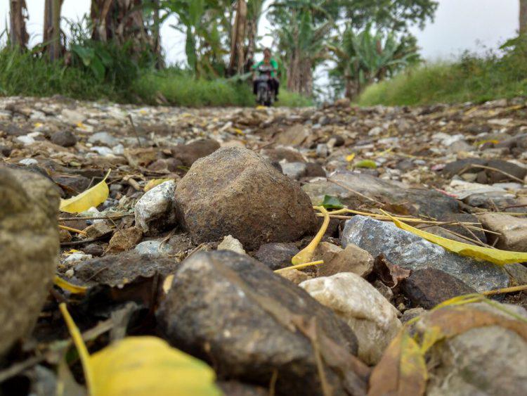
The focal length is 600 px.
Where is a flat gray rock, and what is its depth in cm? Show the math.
Pixel: (419, 252)
Opposite edges: (345, 227), (508, 283)
Size in pixels = √((508 - 345)² + (283 - 227)²) = 172 px
Real size ≈ 12.0 cm
Distance = focal length × real size / size in pixels = 600 × 12.0 / 172 = 41.9 cm
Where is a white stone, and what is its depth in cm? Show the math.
Pixel: (358, 311)
Opposite edges: (324, 276), (389, 342)
Size in pixels = √((389 - 324)² + (342 - 276)²) = 93 px
Real size ≈ 5.7 cm
Distance = focal length × real size / size in pixels = 600 × 5.7 / 93 = 36.8 cm
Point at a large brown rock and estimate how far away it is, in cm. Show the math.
Pixel: (242, 200)
Opposite edges: (177, 186), (315, 217)
Size in pixels = √((315 - 177)² + (217 - 186)²) = 141 px
Real size ≈ 10.1 cm
Distance = focal length × real size / size in pixels = 600 × 10.1 / 141 = 43.0 cm
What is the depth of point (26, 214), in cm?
34.0
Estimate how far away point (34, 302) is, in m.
0.335
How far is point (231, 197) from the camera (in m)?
0.424
